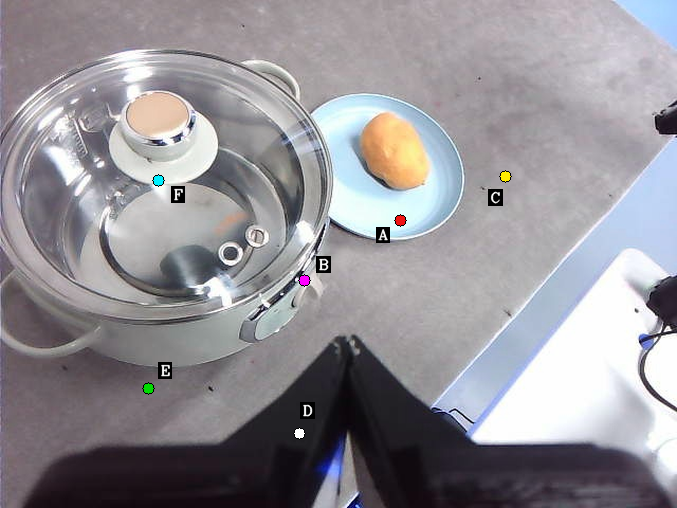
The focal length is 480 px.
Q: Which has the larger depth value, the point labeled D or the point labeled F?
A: the point labeled F
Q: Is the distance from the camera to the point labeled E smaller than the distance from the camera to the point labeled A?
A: yes
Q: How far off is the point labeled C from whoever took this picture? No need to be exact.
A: 610 mm
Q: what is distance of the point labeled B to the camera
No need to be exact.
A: 376 mm
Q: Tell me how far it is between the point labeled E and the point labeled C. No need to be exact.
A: 471 mm
